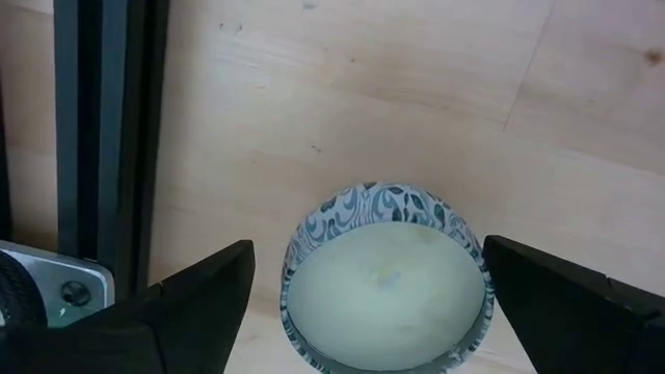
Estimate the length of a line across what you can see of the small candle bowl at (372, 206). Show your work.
Physical size ≈ 6.0 cm
Edges: (282, 278), (489, 278)
Size in pixels = 489 - 282 = 207 px
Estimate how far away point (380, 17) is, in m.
0.101
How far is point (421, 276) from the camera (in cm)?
9.6
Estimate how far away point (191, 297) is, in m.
0.070
